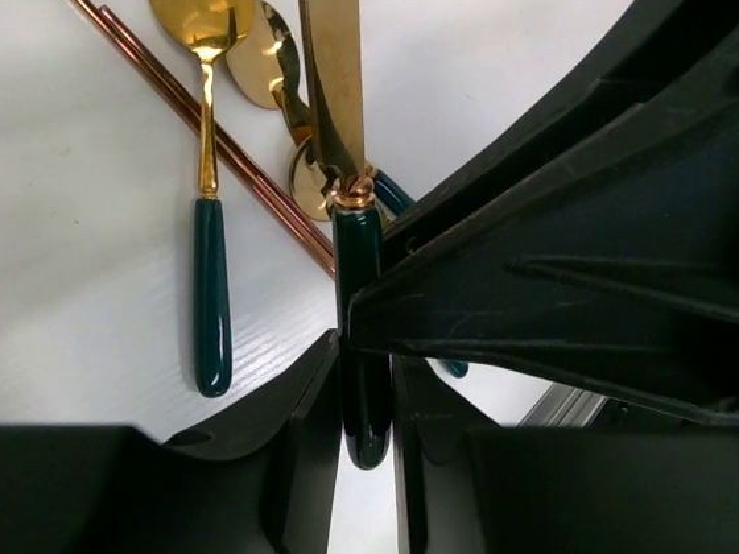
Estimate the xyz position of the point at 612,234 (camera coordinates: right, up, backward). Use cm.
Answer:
(4.2, 0.7, -8.9)

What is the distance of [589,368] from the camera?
103 millimetres

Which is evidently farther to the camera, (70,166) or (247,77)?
(247,77)

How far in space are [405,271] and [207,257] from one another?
13.8 cm

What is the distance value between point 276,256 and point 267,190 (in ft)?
0.101

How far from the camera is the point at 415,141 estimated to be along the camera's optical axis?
11.90 inches

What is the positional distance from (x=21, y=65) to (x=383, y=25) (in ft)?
0.571

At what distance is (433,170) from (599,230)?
0.763ft

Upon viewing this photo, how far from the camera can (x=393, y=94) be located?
289 mm

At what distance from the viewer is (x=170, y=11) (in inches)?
7.96

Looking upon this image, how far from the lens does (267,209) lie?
241 mm

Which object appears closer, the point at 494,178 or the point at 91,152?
the point at 494,178

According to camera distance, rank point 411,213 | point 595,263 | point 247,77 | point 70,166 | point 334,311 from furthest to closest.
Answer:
point 334,311, point 247,77, point 70,166, point 411,213, point 595,263

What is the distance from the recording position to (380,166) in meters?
0.285

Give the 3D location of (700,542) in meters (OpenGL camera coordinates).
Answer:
(0.019, -0.015, -0.028)

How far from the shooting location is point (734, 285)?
0.297ft

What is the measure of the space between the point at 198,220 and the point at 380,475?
18.1cm

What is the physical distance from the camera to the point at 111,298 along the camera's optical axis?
20.0 centimetres

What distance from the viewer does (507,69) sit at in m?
0.357

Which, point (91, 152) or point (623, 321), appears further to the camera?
point (91, 152)

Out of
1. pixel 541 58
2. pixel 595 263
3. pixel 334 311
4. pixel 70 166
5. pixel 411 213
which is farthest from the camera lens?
pixel 541 58

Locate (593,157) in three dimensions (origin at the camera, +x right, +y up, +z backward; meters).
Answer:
(0.036, 0.019, -0.083)

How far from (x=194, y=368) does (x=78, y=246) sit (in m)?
0.066
